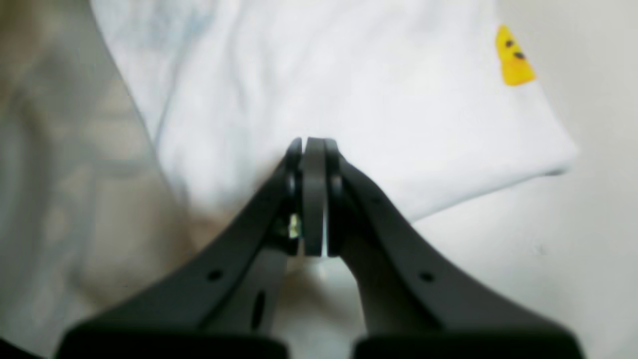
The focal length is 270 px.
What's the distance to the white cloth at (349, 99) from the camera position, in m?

0.16 m

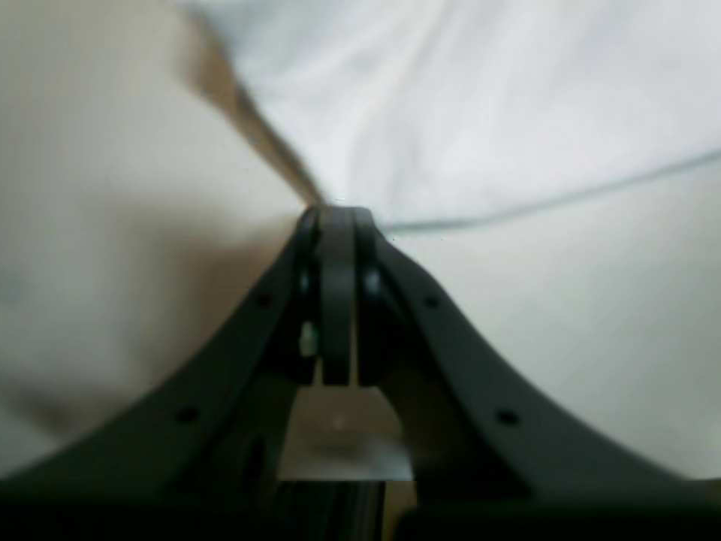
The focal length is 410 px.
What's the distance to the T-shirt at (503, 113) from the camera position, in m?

0.13 m

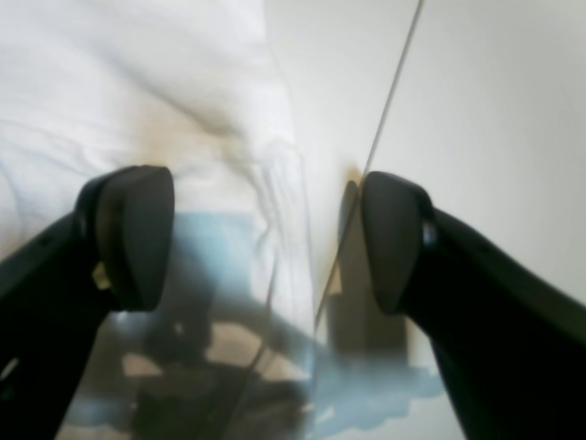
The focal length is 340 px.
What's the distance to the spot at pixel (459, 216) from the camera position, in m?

0.14 m

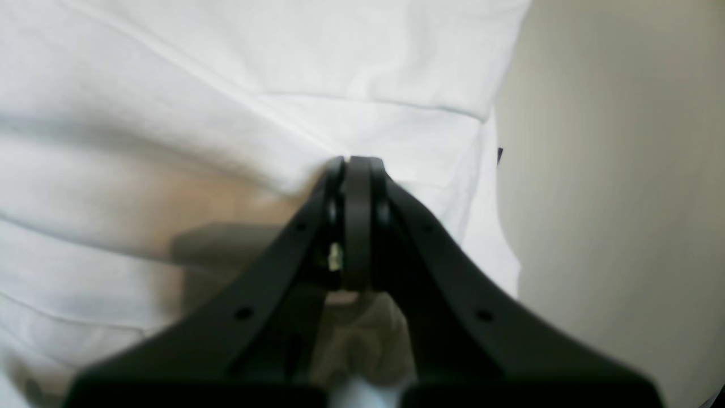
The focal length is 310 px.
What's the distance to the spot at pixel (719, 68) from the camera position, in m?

0.19 m

